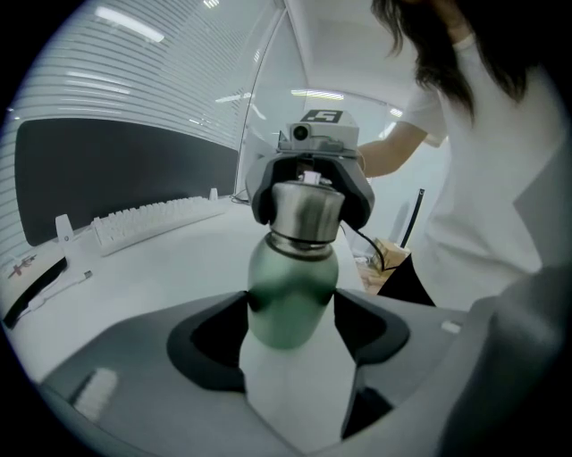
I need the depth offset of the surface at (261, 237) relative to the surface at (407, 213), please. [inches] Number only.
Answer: -53.3
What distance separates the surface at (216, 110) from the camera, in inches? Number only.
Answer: 16.9
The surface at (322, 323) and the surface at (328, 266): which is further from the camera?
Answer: surface at (322, 323)
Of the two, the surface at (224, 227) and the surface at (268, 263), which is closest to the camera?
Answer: surface at (268, 263)
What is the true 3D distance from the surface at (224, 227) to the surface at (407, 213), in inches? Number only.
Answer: 95.1
